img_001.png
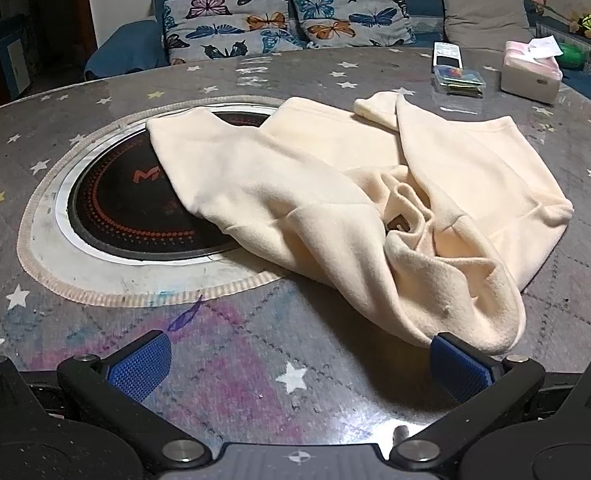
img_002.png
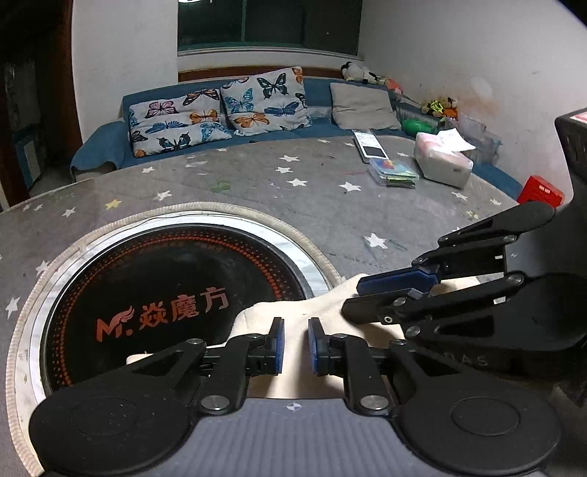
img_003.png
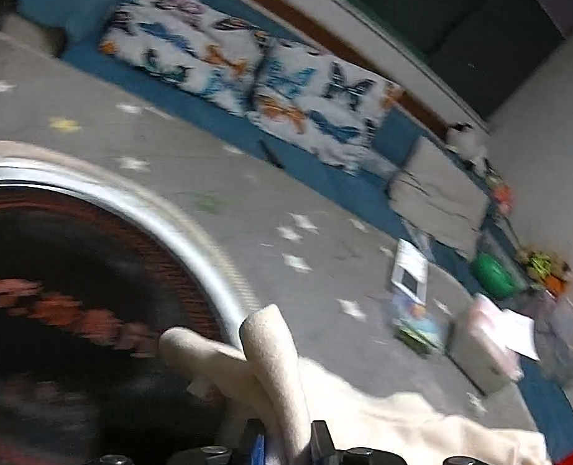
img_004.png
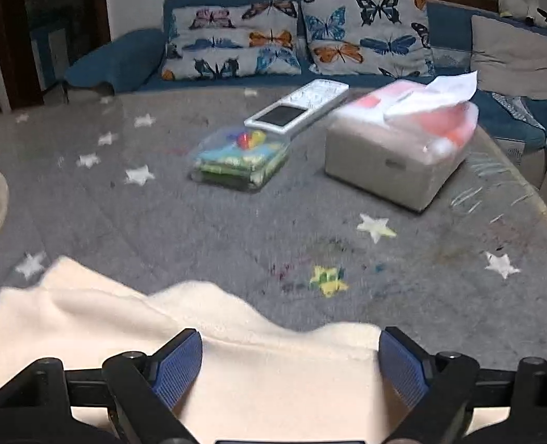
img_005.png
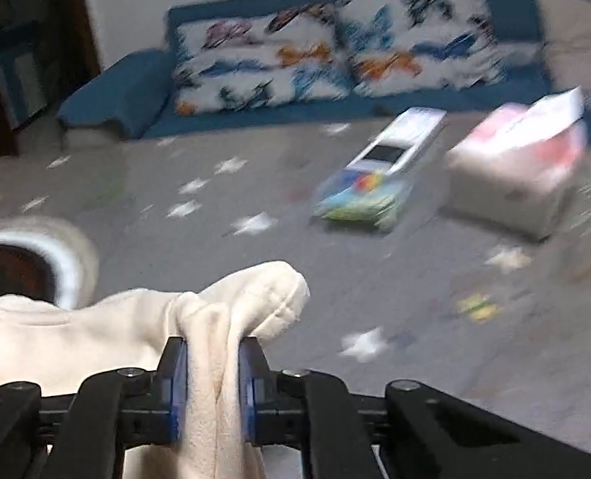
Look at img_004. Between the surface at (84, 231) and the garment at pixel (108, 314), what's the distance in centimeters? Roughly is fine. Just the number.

11

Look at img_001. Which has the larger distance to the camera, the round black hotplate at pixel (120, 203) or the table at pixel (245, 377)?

round black hotplate

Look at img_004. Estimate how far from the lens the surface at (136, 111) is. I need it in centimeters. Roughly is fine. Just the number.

43

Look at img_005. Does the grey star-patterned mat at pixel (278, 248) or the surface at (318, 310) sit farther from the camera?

grey star-patterned mat at pixel (278, 248)

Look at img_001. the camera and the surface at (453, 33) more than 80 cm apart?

Yes

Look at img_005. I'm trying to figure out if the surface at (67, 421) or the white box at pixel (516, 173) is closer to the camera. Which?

surface at (67, 421)

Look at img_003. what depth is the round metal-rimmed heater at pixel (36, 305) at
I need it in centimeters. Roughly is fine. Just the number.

23

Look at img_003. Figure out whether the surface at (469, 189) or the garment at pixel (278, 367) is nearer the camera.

garment at pixel (278, 367)

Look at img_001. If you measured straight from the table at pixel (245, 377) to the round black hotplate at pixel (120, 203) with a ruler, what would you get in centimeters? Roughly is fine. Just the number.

20

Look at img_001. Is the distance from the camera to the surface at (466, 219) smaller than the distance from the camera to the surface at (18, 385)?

No

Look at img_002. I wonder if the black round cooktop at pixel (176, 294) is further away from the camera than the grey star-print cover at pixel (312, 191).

No

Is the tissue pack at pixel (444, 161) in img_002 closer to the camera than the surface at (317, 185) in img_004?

No

